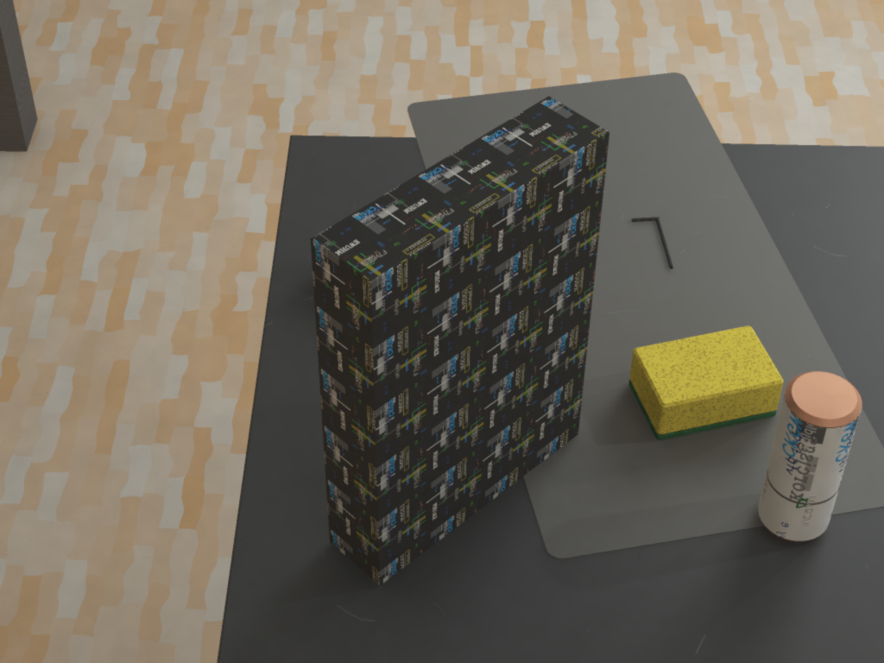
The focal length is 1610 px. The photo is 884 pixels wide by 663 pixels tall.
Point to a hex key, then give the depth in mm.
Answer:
(660, 233), 1432 mm

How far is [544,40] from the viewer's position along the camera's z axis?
2.89 meters

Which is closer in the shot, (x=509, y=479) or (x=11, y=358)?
(x=509, y=479)

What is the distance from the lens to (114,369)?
7.522 ft

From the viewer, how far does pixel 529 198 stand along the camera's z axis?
1.03 meters

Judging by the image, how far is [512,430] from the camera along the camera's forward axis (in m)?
1.18

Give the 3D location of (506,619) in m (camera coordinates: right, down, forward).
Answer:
(0.046, 0.204, 1.139)

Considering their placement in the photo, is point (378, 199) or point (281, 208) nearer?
point (378, 199)

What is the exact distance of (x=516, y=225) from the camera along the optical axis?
103.2 centimetres

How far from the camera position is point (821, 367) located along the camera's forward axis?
1.32 m

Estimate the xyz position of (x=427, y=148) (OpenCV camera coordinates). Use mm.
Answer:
(-13, -173, 1520)

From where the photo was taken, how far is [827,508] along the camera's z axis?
1167mm

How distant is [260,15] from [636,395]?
183.0 centimetres

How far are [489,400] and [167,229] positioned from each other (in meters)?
1.47

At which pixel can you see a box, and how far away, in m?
(456, 332), 1.048 m

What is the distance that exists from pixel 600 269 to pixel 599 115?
0.22 meters

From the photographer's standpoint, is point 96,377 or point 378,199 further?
point 96,377

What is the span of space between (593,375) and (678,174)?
0.909ft

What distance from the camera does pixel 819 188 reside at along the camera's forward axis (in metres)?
1.48
